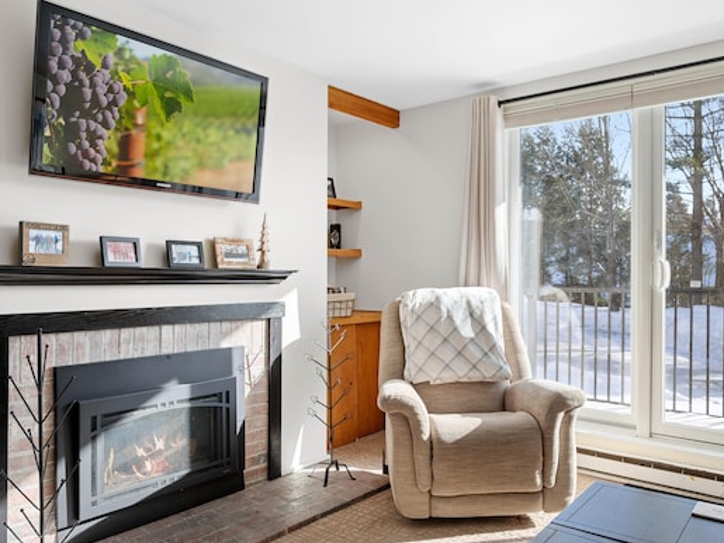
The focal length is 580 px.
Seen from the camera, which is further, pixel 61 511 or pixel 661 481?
pixel 661 481

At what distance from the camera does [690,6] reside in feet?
8.57

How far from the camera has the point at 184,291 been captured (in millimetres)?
2825

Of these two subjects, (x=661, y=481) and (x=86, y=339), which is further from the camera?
(x=661, y=481)

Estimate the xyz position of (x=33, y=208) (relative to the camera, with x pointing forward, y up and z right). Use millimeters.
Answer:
(2317, 245, -1292)

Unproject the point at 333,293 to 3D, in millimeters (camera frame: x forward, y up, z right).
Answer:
(4006, -152, -193)

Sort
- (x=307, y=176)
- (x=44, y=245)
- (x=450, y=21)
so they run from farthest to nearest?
(x=307, y=176), (x=450, y=21), (x=44, y=245)

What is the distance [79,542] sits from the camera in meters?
2.38

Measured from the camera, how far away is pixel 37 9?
2198 millimetres

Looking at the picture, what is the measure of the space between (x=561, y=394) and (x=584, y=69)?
198cm

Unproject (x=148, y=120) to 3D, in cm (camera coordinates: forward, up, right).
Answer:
(255, 65, -92)

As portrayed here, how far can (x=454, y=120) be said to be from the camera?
3964mm

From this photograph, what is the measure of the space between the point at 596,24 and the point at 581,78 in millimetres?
638

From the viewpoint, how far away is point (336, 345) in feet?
11.4

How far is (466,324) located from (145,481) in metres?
1.75

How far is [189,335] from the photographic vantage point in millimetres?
2833

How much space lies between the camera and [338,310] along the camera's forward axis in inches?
153

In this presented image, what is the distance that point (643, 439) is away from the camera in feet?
10.4

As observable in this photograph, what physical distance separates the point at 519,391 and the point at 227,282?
1.59 metres

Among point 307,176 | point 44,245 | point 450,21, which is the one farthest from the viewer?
point 307,176

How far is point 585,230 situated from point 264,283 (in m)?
1.94

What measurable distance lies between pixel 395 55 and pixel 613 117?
135 centimetres
